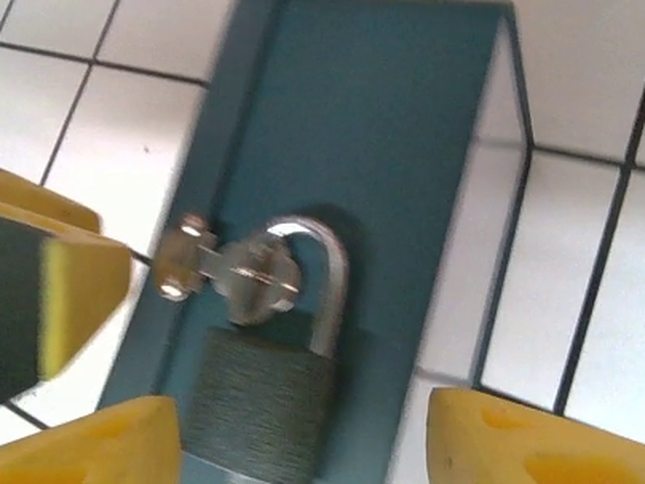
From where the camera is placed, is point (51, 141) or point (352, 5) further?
point (51, 141)

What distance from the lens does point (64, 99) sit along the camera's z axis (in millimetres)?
374

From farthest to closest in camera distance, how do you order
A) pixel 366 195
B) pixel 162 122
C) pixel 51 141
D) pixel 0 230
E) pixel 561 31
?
pixel 51 141, pixel 162 122, pixel 561 31, pixel 366 195, pixel 0 230

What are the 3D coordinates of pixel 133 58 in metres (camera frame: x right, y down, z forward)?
(-0.112, -0.109, 0.360)

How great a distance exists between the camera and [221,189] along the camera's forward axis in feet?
0.54

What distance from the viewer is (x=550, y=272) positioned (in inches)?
9.93

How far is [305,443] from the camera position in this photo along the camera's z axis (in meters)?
0.14

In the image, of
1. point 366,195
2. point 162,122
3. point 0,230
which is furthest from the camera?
point 162,122

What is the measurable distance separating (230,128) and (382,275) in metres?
0.06

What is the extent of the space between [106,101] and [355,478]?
0.29m

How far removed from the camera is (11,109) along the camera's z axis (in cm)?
39.1

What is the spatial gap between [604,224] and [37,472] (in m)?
0.23

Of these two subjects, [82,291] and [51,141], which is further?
[51,141]

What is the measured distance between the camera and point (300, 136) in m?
0.16

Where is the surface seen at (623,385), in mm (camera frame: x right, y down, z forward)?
(107, 51, 236)

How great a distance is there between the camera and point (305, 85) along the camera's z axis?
0.16 metres

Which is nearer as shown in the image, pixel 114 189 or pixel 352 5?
pixel 352 5

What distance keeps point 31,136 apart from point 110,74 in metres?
0.07

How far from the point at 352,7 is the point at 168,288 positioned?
87mm

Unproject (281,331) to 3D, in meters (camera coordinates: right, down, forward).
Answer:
(-0.010, 0.021, 0.150)

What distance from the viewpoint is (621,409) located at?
0.23 metres

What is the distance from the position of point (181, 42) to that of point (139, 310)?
22.8 centimetres

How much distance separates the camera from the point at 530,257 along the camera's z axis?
0.26 metres
